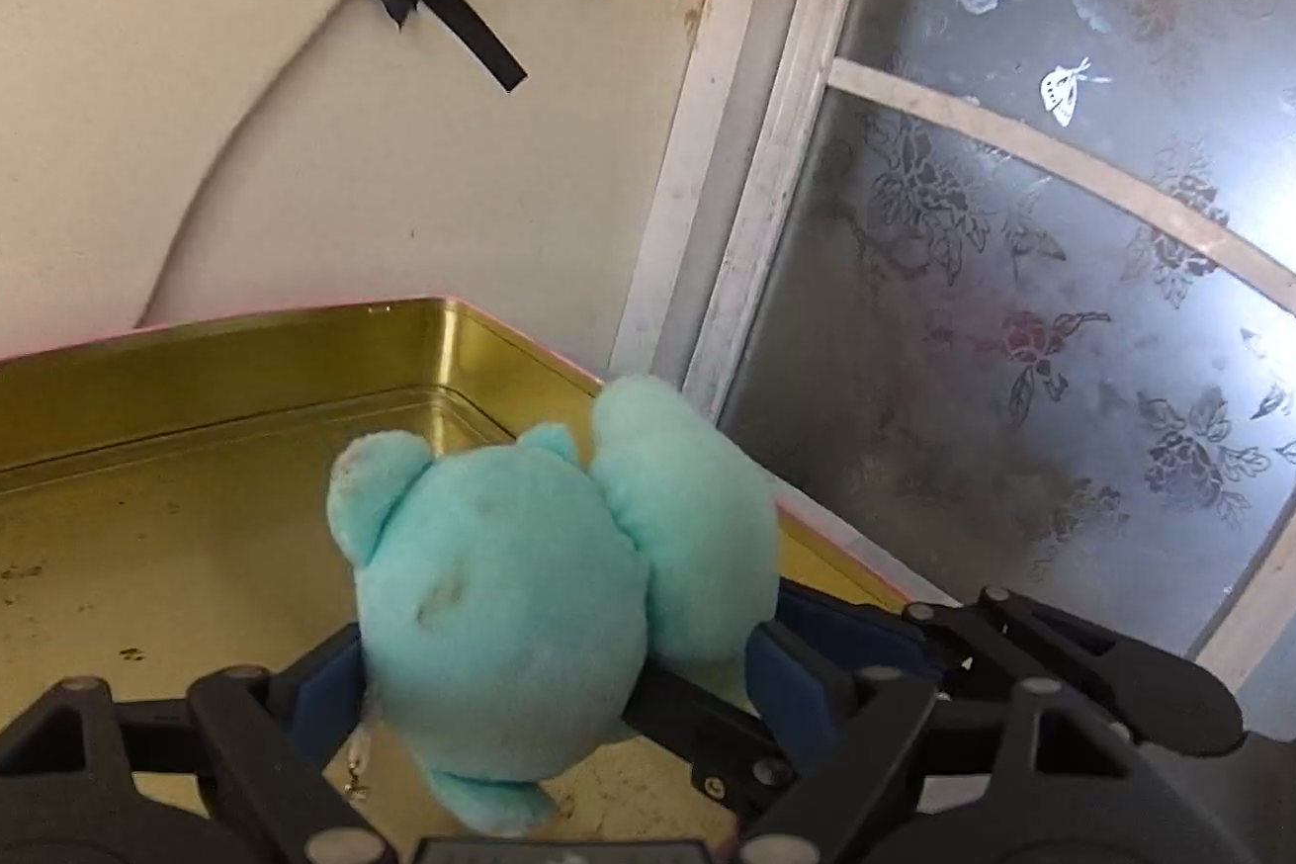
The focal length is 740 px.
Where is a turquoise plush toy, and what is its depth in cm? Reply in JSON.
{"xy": [516, 580], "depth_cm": 10.7}
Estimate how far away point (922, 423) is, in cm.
46.3
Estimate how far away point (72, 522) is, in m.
0.263
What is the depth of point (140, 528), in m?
0.273
